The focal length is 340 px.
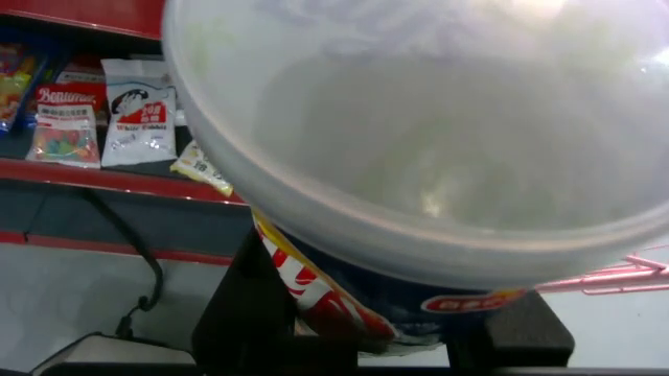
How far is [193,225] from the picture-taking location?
101.6cm

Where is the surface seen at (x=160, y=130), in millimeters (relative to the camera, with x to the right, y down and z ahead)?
(-332, -115, 664)

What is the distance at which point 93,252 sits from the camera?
3.358 ft

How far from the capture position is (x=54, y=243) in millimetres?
962

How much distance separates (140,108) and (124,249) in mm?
502

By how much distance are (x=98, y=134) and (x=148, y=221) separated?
16.02 inches

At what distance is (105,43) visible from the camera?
2.407 ft

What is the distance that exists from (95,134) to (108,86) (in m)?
0.099

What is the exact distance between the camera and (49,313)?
96.0cm

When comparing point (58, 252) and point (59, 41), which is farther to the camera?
point (58, 252)

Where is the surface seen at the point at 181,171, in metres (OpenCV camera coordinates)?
(-0.284, -0.033, 0.648)

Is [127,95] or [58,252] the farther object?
[58,252]

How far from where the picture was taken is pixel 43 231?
0.961 m

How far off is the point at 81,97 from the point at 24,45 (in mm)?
192

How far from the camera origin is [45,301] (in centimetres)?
96.9

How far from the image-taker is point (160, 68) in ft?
2.263

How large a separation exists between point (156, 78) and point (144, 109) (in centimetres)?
7.2

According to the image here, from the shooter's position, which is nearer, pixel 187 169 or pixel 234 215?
pixel 187 169

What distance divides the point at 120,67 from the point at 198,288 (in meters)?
0.649

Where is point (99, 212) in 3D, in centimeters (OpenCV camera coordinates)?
(-67.2, 6.7, 99.5)

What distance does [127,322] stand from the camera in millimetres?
957
